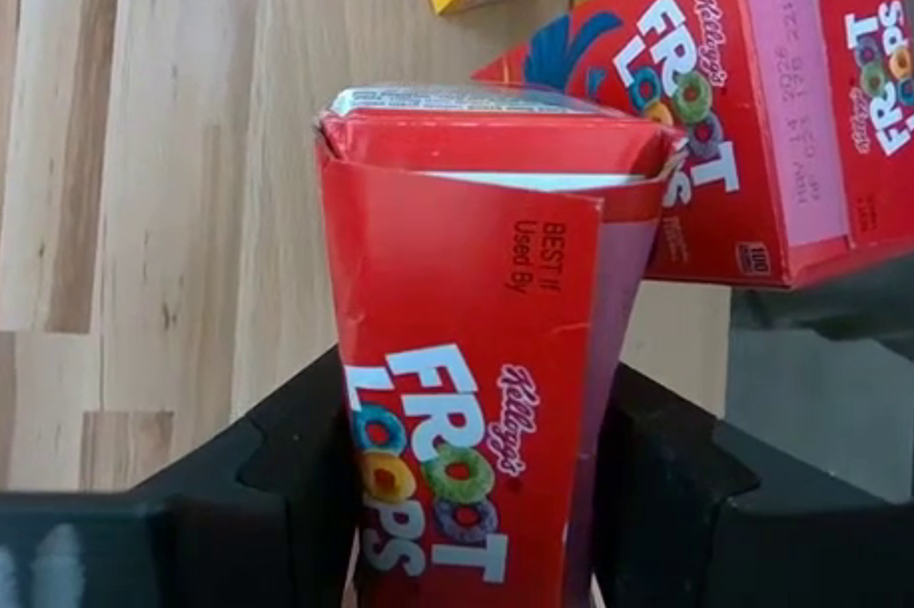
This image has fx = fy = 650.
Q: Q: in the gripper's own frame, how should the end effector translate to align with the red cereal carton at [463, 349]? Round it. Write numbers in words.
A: left zero centimetres, then up two centimetres
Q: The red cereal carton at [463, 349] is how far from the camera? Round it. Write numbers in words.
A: seven centimetres
